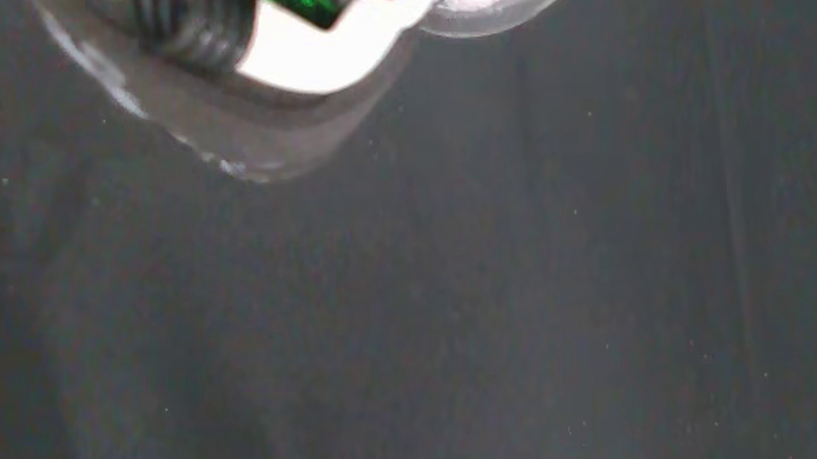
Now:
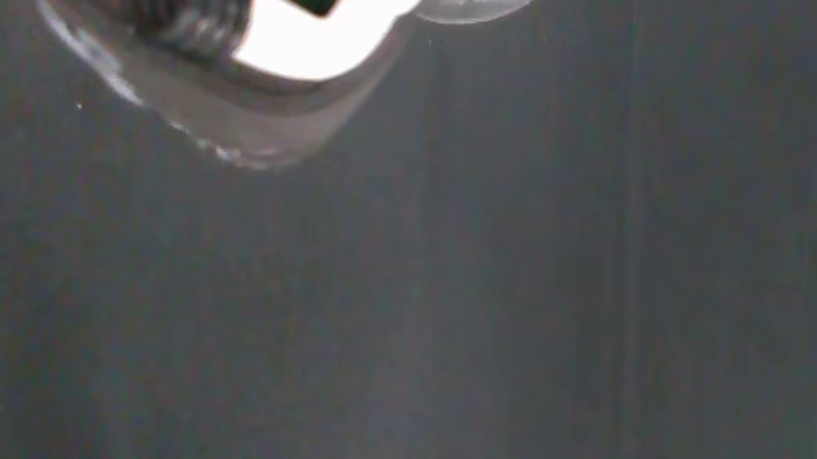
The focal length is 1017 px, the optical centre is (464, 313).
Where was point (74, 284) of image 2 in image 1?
[213, 289]
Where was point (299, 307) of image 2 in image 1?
[418, 283]
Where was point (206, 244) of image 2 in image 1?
[323, 235]
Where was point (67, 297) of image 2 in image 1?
[209, 303]
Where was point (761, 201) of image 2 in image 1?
out of view
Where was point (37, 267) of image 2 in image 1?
[178, 278]
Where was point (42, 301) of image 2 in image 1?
[188, 309]
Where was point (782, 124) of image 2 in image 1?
out of view
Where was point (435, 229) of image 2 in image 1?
[534, 190]
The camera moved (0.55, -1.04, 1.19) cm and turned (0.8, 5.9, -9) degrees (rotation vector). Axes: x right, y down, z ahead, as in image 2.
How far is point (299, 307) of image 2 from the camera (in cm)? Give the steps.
In image 1: (418, 283)
Lens distortion: small
Without the rotation = (418, 283) rotated by (-0.8, -5.9, 9) degrees = (317, 282)
Shift in y = 282 - 307 = -25 px
Pixels from centre = 282 - 313 = -31 px
Depth = (focal length · move down - pixels from centre · move ahead) / shift = (1017 · (-1.04) - (-31) · 1.19) / (-25) = (-1057.68 - (-36.89)) / (-25) = -1020.79 / (-25) = 40.8 cm
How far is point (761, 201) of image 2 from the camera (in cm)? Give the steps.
In image 1: out of view, so can't triangulate
Depth ≈ 72.6 cm
